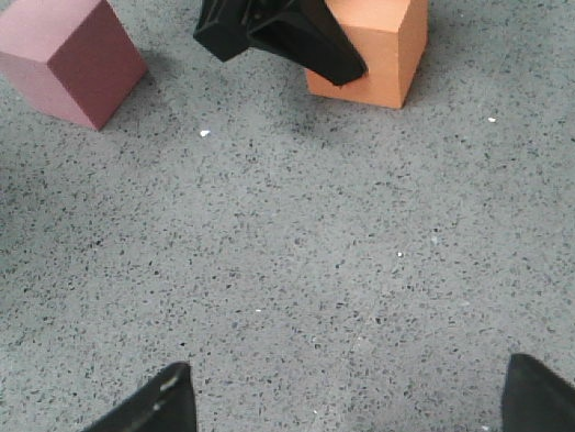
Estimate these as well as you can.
which direction should the robot hand go, and how much, to face the orange cube seen at (386,30) straight on
Measure in centimeters. right by 1.6, up by 7.9
What's the straight-line gap from fingertip to the pinkish-red cube seen at (69,57)? Measure in centimeters. 30.5
By how much should the gripper move forward to bring its tips level with the orange cube seen at (386,30)? Measure in centimeters. 21.5
